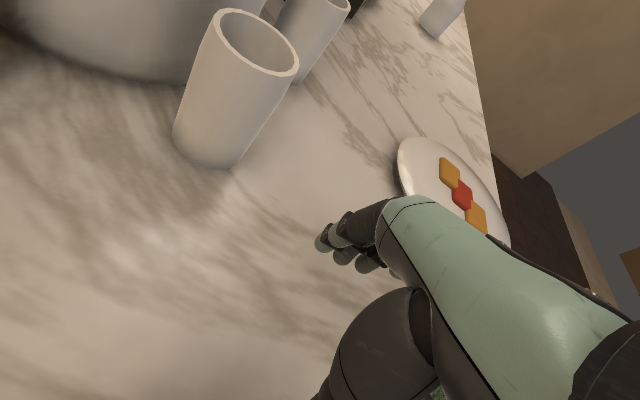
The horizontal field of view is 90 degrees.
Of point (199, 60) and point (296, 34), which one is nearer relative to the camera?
point (199, 60)

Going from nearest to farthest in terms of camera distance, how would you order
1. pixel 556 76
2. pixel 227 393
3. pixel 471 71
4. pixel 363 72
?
pixel 227 393 < pixel 363 72 < pixel 471 71 < pixel 556 76

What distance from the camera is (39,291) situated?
20.9cm

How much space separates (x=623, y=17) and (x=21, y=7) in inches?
154.14

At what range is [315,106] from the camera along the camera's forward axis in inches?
19.88

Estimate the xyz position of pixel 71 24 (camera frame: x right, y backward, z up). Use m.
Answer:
(-0.207, -0.269, 0.146)

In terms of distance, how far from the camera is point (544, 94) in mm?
3218

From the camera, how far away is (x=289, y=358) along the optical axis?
278 mm

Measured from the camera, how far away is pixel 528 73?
3.136m

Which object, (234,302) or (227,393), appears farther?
(234,302)

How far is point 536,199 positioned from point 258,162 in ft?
14.167

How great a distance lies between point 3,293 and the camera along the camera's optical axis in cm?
20.0

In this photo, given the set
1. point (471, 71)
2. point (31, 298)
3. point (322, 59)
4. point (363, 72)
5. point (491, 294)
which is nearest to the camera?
point (491, 294)

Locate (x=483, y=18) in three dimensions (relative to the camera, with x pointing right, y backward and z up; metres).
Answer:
(1.491, -2.946, 1.655)

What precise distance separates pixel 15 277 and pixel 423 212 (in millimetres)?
253

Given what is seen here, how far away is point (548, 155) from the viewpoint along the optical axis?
142.07 inches

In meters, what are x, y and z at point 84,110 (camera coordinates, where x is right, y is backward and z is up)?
(-0.211, -0.290, 0.080)

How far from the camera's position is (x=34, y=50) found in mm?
293

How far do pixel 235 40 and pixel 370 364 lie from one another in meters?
0.291

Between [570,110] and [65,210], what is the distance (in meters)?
4.149

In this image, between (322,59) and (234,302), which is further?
(322,59)

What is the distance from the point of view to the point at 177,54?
32.0cm

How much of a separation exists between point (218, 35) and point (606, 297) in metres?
4.676
